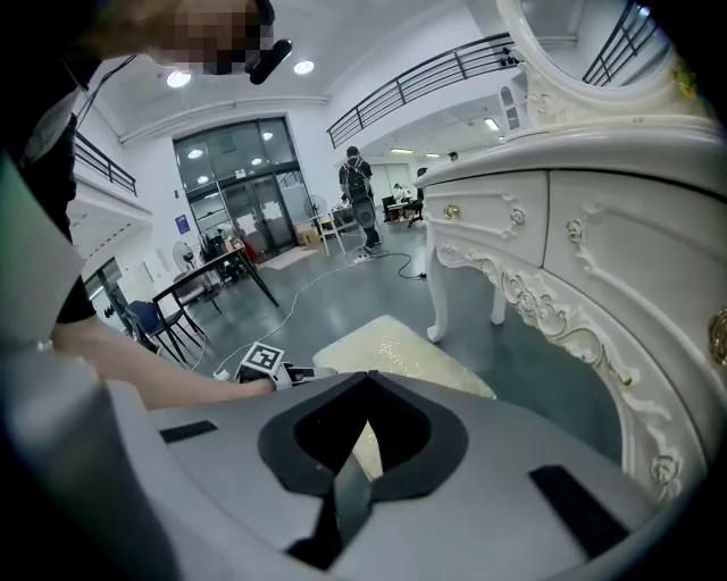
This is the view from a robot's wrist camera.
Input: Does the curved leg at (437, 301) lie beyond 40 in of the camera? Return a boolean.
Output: false
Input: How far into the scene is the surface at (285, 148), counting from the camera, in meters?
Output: about 4.263 m
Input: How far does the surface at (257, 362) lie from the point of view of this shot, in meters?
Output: about 0.308 m
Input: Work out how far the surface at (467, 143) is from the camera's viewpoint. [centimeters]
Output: about 466.3 cm
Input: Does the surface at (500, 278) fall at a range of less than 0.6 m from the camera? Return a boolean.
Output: true
